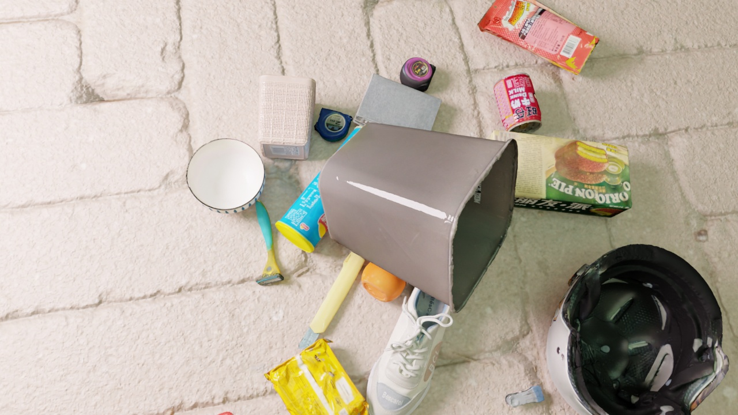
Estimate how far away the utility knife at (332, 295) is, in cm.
81.2
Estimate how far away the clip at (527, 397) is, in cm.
80.0
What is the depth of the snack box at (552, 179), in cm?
89.1
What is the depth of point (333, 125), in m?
0.88
